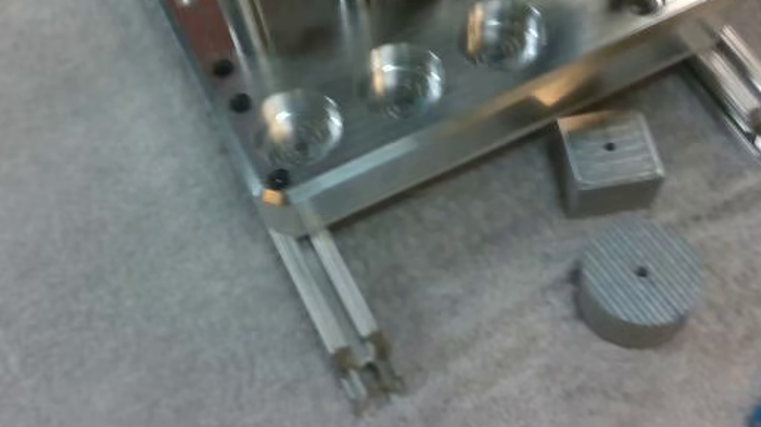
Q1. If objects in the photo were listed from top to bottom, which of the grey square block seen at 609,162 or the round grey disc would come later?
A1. The round grey disc.

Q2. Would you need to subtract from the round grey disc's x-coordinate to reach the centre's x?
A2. Yes.

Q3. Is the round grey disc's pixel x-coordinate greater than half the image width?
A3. Yes.

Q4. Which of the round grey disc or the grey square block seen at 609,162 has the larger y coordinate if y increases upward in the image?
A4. The grey square block.

